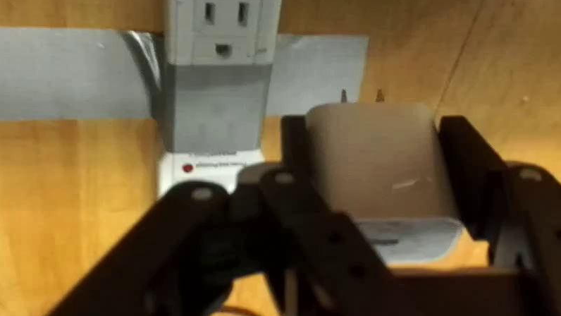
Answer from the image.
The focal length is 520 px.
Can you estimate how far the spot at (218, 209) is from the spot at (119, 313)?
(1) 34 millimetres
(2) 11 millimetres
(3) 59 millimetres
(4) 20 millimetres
(1) 34 millimetres
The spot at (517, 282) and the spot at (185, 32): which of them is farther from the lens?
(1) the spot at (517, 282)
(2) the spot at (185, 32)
(2) the spot at (185, 32)
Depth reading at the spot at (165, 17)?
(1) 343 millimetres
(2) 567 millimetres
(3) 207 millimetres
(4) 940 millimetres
(3) 207 millimetres
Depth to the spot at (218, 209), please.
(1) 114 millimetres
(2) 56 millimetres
(1) 114 millimetres
